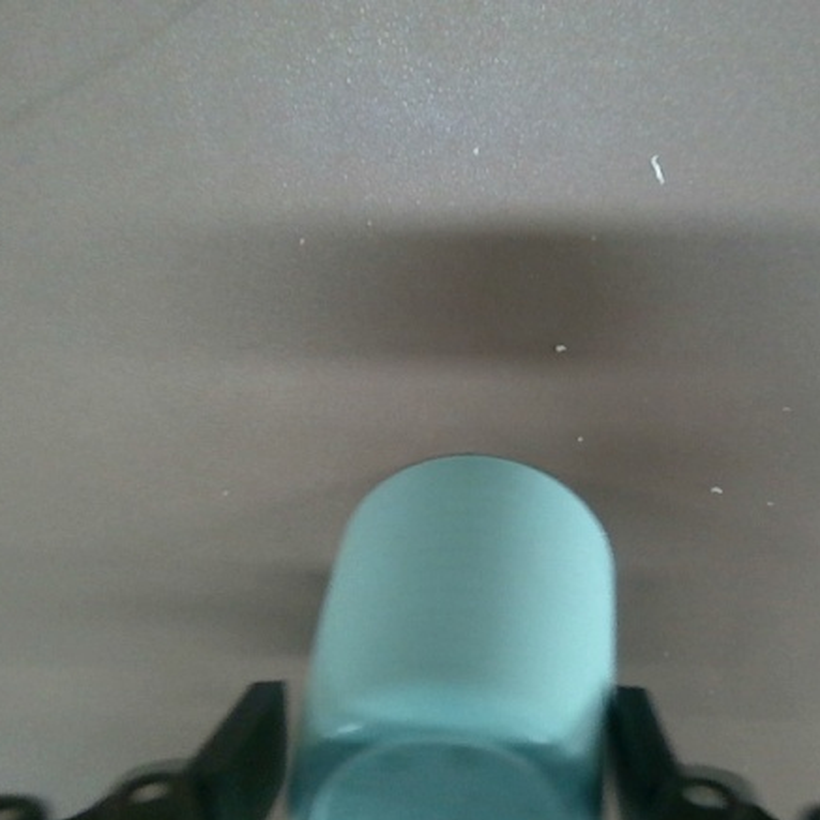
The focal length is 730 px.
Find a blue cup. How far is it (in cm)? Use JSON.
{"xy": [445, 783], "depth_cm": 11.5}
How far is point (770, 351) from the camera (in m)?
0.174
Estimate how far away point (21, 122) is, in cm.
16.0
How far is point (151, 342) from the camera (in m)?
0.177
